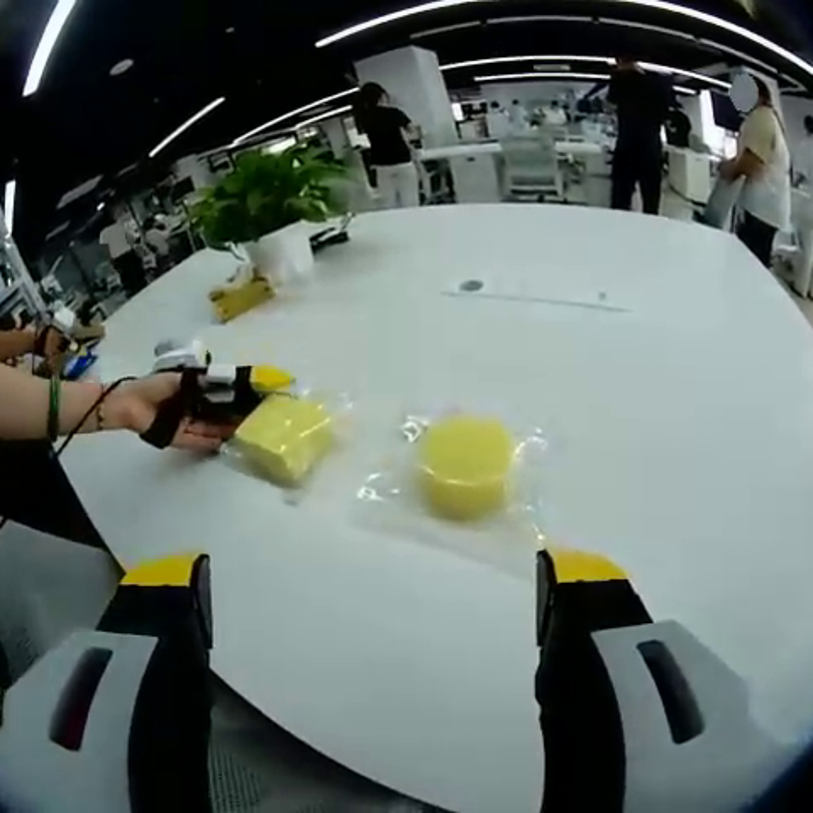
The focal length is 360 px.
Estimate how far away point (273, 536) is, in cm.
30.2
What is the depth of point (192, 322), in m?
0.80
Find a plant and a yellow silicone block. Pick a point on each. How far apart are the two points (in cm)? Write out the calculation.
Plant: at (271, 193), depth ≈ 63.5 cm
Yellow silicone block: at (466, 453), depth ≈ 27.0 cm
Gap in the image plane ≈ 55.1 cm
Depth gap = 63.5 - 27.0 = 36.5 cm
Distance = sqrt(gap in the image plane^2 + depth gap^2) = sqrt(55.1^2 + 36.5^2) = 66.1 cm
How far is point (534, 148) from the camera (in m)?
2.20
